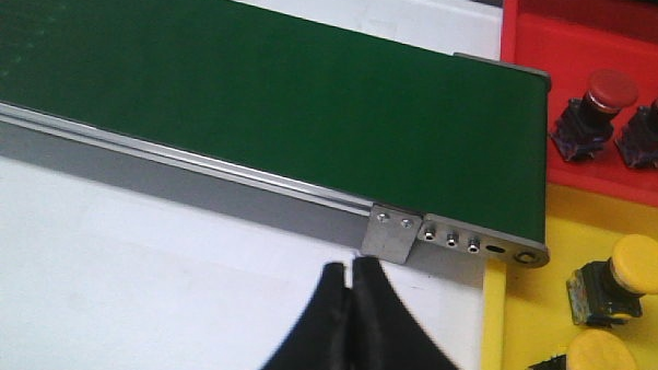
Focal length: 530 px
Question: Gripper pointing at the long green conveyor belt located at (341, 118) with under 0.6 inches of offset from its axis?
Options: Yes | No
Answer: No

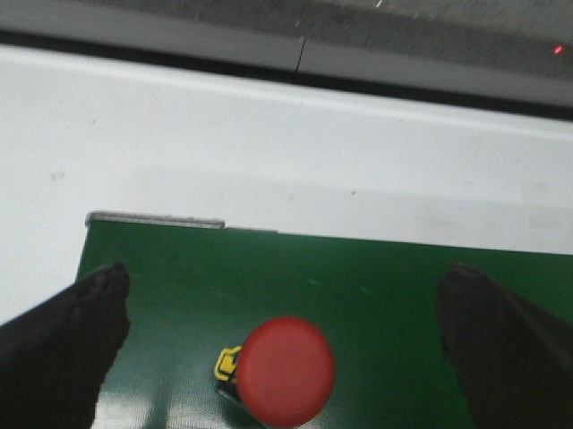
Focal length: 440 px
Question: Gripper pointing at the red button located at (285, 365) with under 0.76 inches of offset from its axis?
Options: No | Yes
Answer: No

